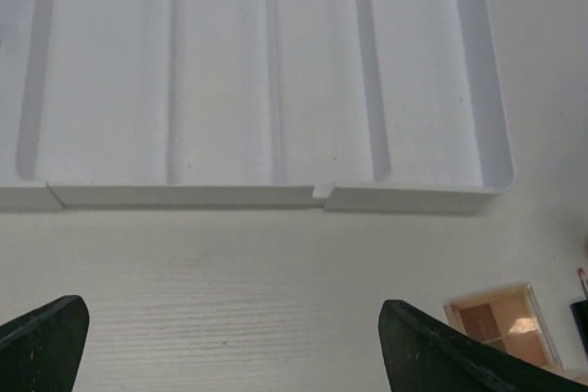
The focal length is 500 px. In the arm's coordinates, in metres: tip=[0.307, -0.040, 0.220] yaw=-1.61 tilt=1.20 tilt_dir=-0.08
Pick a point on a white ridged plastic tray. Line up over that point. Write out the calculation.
White ridged plastic tray: at (172, 70)
Where the gripper would land: (218, 368)
Offset right in the picture ≈ -0.041 m
Offset up in the picture ≈ 0.230 m
Picture right, in the arm's axes = (cos(yaw), sin(yaw)) = (cos(-1.61), sin(-1.61)) = (-0.039, -0.999)
Picture up, in the arm's axes = (-sin(yaw), cos(yaw)) = (0.999, -0.039)
Move = offset right · picture right + offset up · picture up = -0.041 · (-0.039, -0.999) + 0.230 · (0.999, -0.039) = (0.231, 0.032) m
New position = tip + move = (0.307, -0.040) + (0.231, 0.032) = (0.538, -0.008) m
Distance to move = √(0.231² + 0.032²) = 0.233 m
Lined up before moving (within 0.02 m)? 0.233 ≥ 0.02, so no
